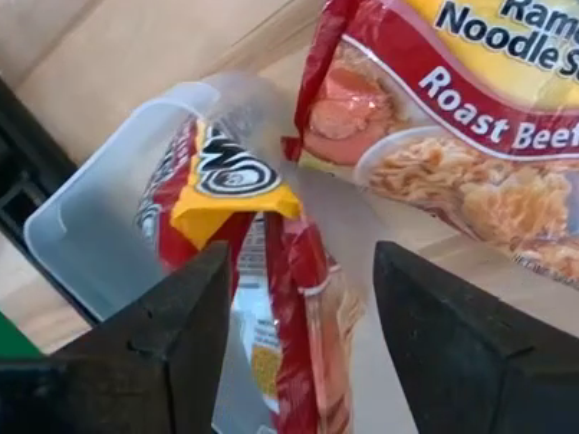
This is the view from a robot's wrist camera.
**Question:** Per the end effector's camera, does it need to go up or down to point at the Roast Beef packet at (516,88)?
**Answer:** up

**Question:** What is the separation between the fingertips and the red Maruchan packet at (256,240) (cm)?
**Answer:** 1.9

**Question:** The Roast Beef packet at (516,88) sits on which side of the fingers, left or right?
**Answer:** right

**Question:** Determine the axial distance between the fingertips and the Roast Beef packet at (516,88). (in cm)
**Answer:** 6.0

